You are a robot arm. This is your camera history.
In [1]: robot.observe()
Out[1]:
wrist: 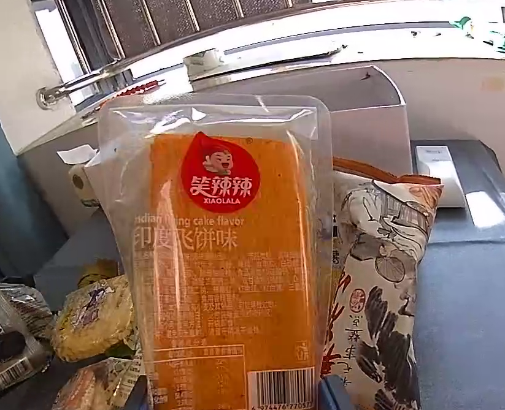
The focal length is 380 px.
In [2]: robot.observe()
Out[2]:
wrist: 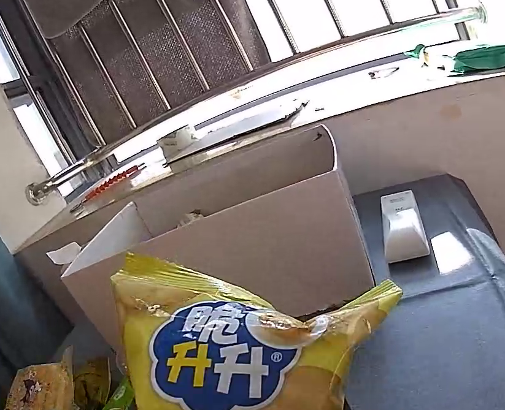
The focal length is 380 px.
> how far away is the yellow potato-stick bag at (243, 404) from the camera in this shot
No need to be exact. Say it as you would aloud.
eight centimetres
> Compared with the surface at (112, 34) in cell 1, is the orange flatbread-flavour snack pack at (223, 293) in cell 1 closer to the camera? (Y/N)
Y
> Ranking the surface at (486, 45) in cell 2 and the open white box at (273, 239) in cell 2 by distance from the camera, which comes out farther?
the surface at (486, 45) in cell 2
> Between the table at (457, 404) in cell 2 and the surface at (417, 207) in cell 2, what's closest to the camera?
the table at (457, 404) in cell 2
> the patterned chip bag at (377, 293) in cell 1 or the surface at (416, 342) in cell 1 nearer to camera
the patterned chip bag at (377, 293) in cell 1
